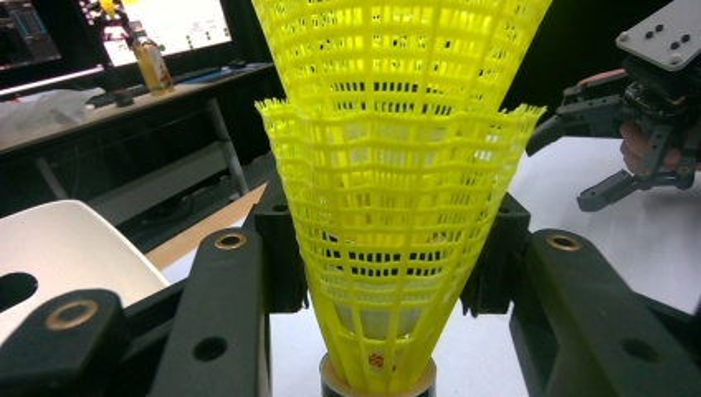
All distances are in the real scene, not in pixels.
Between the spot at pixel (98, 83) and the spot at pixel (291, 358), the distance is 168.1 centimeters.
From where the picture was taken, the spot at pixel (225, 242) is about 8.0 centimeters away.
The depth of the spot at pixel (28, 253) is 25.7 centimeters.
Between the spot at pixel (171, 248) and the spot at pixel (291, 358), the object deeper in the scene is the spot at pixel (171, 248).
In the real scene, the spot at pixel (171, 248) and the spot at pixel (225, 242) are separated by 47.8 centimeters, point to point.
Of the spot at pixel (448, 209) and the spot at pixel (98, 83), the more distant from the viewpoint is the spot at pixel (98, 83).
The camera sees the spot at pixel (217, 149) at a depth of 191.1 centimeters.
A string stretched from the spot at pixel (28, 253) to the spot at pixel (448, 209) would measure 31.7 centimeters.
